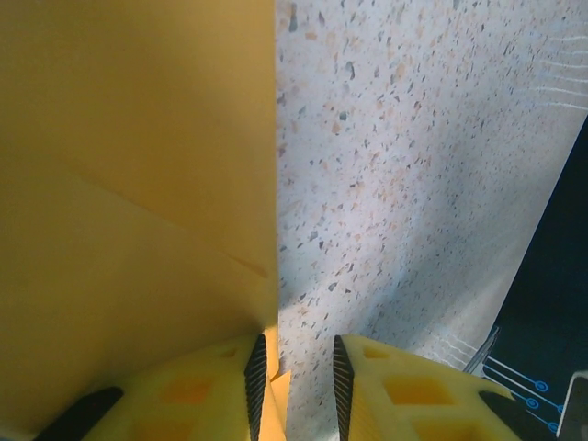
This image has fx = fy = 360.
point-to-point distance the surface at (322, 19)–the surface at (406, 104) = 47 mm
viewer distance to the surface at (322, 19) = 72 mm
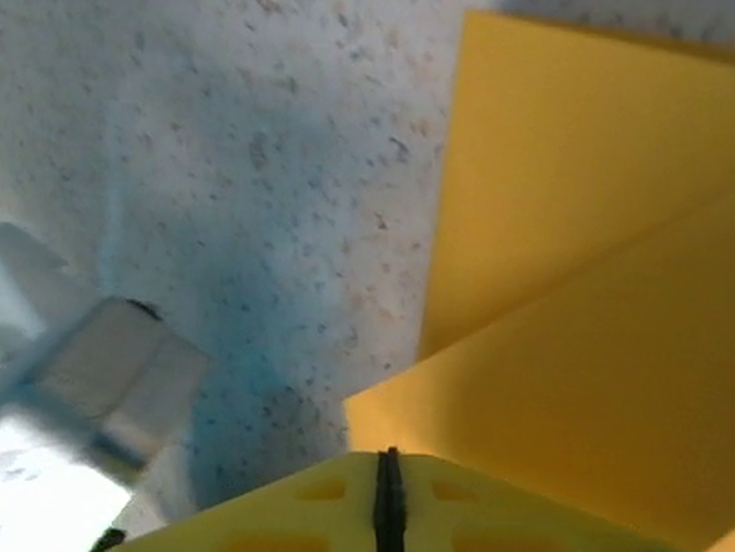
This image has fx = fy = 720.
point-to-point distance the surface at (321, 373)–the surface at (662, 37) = 102 mm
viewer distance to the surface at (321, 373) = 166 mm
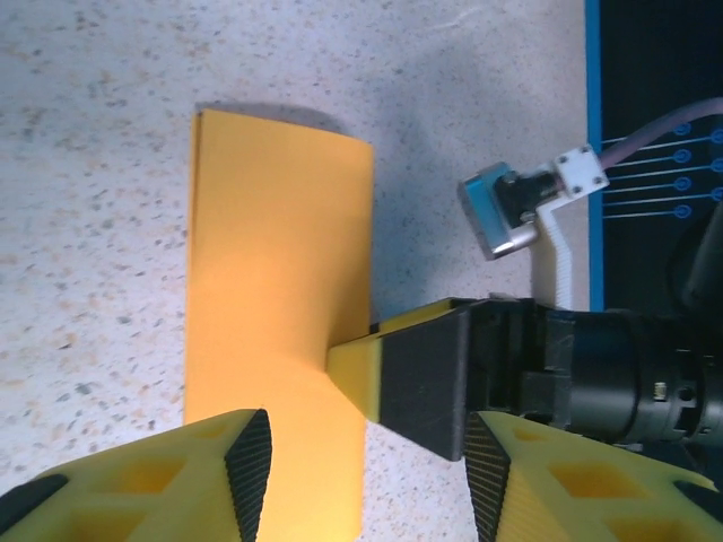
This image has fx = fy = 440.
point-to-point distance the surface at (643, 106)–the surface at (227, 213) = 651 mm
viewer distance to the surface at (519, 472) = 67 mm
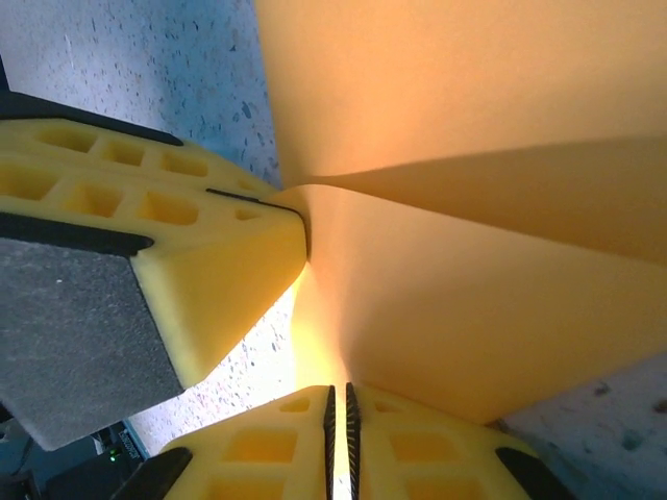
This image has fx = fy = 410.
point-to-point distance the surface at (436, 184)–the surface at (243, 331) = 49 mm
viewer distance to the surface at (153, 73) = 147 mm
